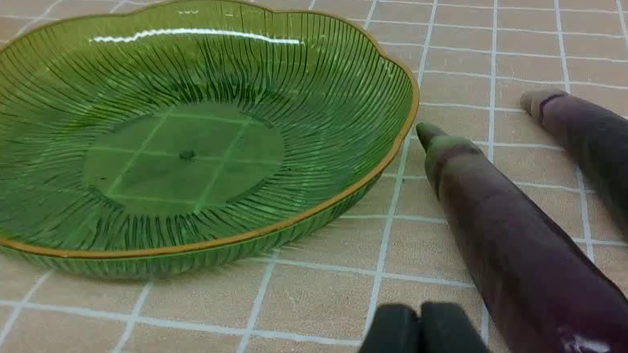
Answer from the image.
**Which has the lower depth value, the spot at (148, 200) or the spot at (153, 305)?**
The spot at (153, 305)

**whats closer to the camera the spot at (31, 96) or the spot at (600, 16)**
The spot at (31, 96)

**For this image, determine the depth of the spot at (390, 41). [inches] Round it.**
21 in

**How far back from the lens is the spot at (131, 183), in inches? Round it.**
16 in

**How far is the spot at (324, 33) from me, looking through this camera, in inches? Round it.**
18 in

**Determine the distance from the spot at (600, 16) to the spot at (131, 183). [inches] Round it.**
15 in

